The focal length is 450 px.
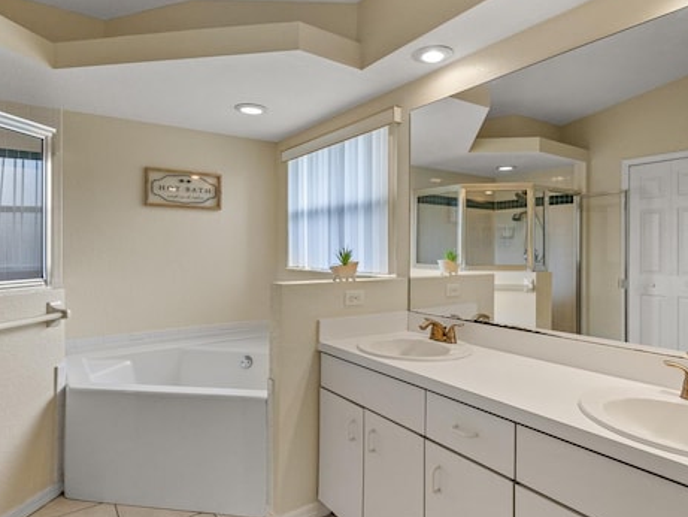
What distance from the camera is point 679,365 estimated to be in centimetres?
124

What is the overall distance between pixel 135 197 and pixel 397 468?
2.47 meters

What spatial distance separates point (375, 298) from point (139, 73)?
1664mm

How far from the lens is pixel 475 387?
138cm

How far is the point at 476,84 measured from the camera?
1974 millimetres

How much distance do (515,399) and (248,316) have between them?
103 inches

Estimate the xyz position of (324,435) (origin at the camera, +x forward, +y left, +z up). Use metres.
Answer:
(2.07, 0.09, -0.81)

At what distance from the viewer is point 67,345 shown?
2.86m

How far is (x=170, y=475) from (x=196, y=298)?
4.56ft

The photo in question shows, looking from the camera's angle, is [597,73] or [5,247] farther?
[5,247]

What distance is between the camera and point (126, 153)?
9.97 ft

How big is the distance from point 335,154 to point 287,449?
5.97ft

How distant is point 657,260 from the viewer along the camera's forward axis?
1428 millimetres

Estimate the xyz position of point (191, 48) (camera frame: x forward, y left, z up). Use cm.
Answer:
(213, 72, 99)

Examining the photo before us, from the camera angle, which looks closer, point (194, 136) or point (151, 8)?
point (151, 8)

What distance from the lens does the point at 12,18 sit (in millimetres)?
2493

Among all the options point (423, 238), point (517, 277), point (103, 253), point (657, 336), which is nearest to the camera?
point (657, 336)

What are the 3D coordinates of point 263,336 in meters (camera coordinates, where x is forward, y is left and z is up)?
(3.46, 0.61, -0.60)

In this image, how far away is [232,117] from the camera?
300cm

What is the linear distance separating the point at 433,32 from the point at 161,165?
84.0 inches

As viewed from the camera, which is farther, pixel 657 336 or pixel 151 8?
pixel 151 8

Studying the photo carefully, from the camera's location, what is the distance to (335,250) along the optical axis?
3.03 m

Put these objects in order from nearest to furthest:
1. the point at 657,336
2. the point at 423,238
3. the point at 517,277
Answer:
the point at 657,336 → the point at 517,277 → the point at 423,238
